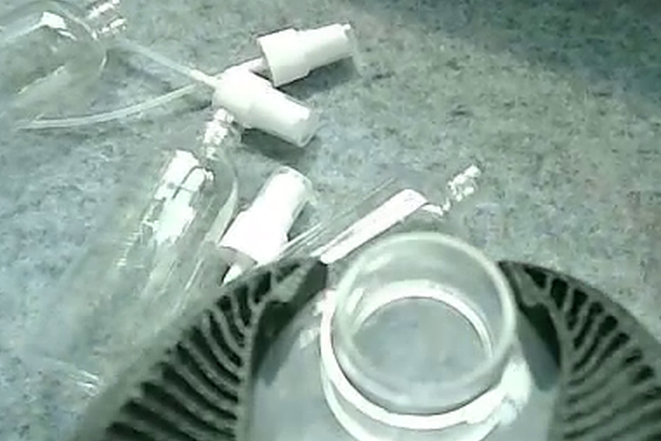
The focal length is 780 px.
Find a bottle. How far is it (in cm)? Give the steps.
Location: (130, 285)
Edges: (69, 378), (234, 122)
Span in pixels = √((234 − 69)² + (378 − 122)²) = 305 px
True span ≈ 11.0 cm
Distance from the camera = focal length × true span / span in pixels = 780 × 11.0 / 305 = 28.1 cm
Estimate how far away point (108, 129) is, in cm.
33.5
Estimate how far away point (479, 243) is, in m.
0.324
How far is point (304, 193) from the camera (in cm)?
31.7
